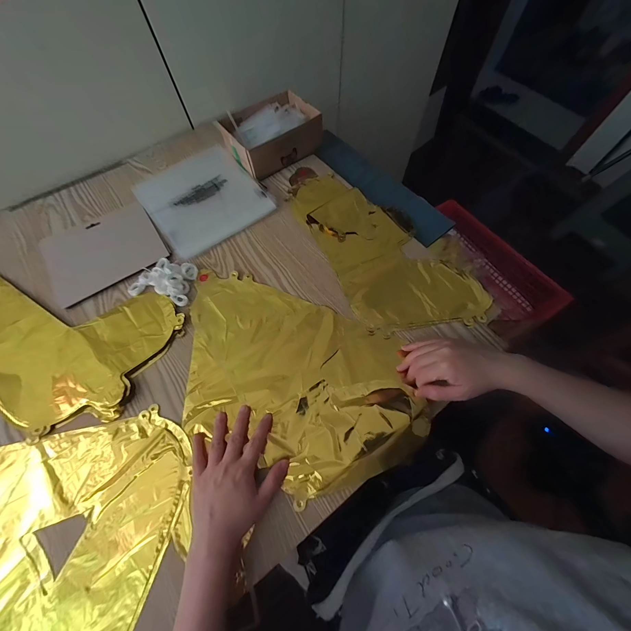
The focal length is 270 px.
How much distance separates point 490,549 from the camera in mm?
238

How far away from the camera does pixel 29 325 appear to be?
450 millimetres

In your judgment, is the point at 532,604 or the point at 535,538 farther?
the point at 535,538

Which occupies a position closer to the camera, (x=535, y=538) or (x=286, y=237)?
(x=535, y=538)

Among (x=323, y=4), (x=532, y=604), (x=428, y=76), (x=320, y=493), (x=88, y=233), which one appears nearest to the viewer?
(x=532, y=604)

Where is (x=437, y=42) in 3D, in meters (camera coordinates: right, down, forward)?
(0.423, -0.943, 0.935)

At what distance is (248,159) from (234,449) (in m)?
0.520

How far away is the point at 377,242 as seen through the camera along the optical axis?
50.0 centimetres

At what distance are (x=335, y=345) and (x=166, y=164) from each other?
576mm

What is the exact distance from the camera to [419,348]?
384mm

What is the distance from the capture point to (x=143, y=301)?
46.5cm

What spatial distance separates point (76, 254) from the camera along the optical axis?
0.505 meters

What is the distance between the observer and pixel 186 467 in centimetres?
35.9

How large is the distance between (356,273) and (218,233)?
294 mm

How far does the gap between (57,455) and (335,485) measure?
381 millimetres

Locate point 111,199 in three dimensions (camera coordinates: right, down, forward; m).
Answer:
(-0.428, -0.244, 0.568)

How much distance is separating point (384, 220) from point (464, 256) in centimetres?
52.4

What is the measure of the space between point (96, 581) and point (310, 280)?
0.474 m

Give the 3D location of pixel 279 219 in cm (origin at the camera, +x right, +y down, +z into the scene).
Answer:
(-7.2, -19.0, 53.5)

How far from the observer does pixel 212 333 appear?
43.7 cm

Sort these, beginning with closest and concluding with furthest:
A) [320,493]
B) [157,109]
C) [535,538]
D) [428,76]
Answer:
1. [535,538]
2. [320,493]
3. [157,109]
4. [428,76]

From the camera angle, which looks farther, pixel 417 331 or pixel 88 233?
pixel 88 233

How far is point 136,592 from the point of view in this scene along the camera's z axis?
0.308 meters
